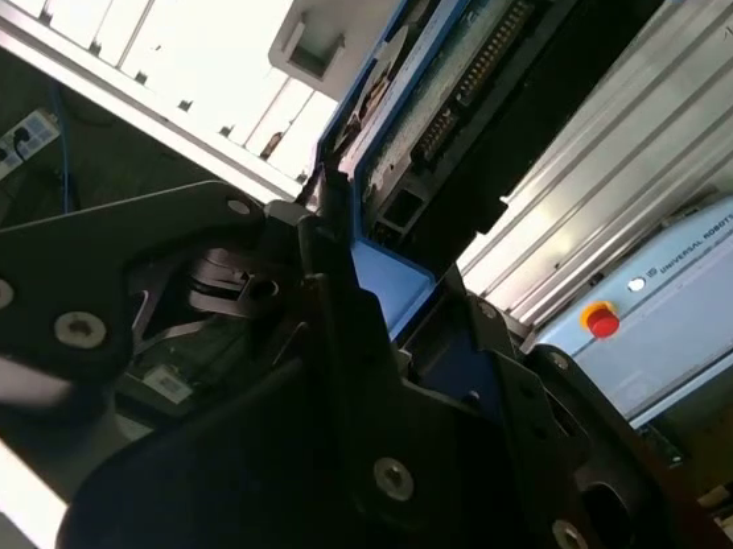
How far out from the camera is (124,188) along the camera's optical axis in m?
1.321

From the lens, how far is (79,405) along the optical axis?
0.206 feet

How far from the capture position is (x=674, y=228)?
50.7 centimetres

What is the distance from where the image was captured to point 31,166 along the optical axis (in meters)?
1.250

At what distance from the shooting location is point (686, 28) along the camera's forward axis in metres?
0.436

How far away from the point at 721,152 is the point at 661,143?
6.4cm

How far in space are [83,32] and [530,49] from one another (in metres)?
0.414

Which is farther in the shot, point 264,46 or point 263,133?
point 263,133

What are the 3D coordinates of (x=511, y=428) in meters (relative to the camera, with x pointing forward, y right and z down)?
(0.085, 0.023, 0.024)

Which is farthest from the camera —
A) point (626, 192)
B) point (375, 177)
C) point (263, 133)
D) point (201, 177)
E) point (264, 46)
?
point (201, 177)

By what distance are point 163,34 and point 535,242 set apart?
15.67 inches

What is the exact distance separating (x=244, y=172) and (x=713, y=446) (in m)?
2.209

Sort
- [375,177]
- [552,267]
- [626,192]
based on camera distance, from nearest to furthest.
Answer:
[375,177], [626,192], [552,267]

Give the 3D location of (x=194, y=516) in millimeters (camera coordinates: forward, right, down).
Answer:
(56, -18, 26)

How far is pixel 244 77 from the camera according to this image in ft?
1.400

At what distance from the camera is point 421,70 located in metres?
0.134

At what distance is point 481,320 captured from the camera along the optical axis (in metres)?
0.120

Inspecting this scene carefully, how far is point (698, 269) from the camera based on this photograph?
538mm

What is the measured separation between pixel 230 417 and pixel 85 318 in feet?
0.076

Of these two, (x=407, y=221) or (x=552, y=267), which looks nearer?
(x=407, y=221)

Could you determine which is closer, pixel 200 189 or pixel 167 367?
pixel 200 189

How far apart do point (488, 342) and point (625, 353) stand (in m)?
0.560

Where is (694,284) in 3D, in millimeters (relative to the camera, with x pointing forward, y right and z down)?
(549, 335, 10)
